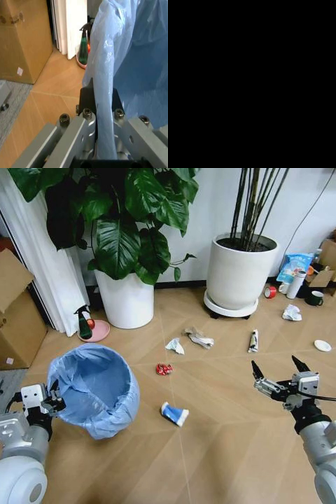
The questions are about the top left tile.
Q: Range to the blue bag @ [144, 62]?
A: about 7.7 inches
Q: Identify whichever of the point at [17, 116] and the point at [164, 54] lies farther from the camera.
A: the point at [17, 116]
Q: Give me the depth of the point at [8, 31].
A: about 22.5 inches
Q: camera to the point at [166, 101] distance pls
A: about 7.9 inches
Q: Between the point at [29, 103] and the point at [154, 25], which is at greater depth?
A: the point at [29, 103]
